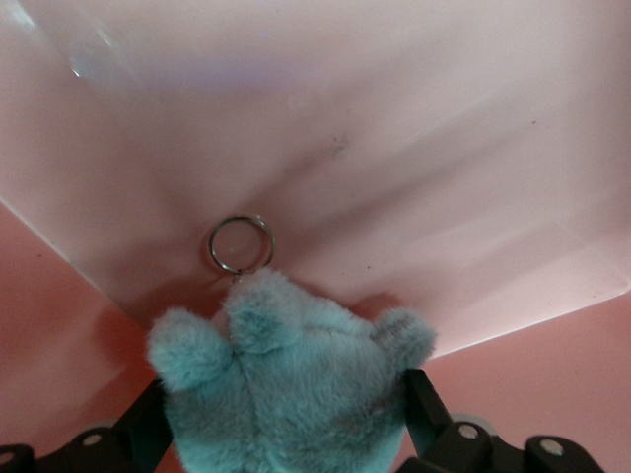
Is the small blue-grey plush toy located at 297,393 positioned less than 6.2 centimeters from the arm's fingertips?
yes
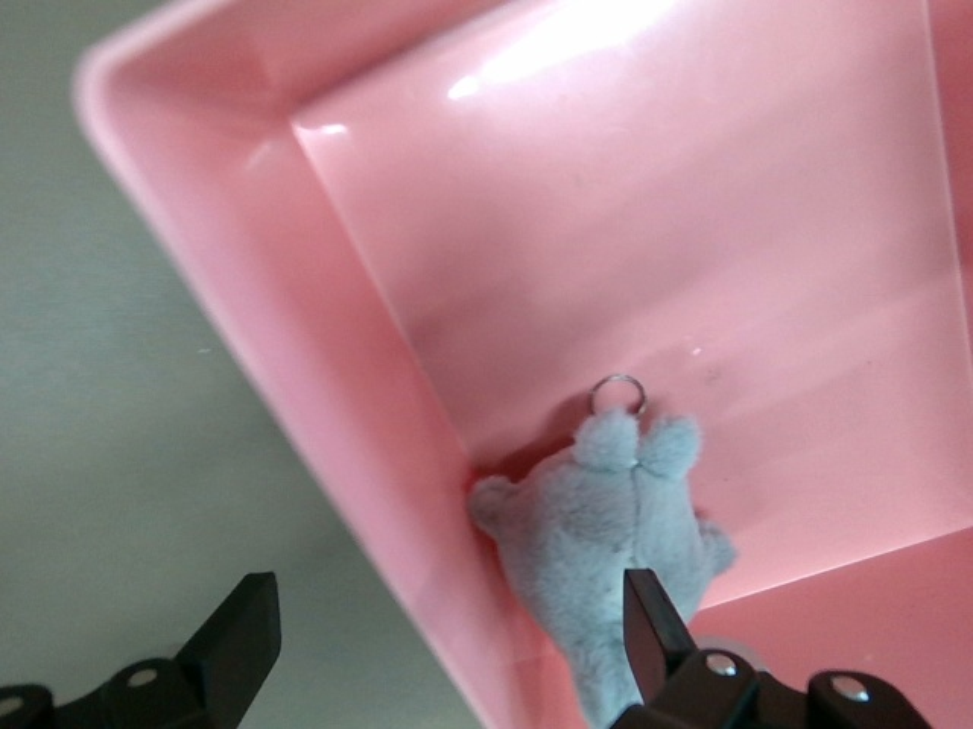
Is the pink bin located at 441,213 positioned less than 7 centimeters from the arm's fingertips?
no
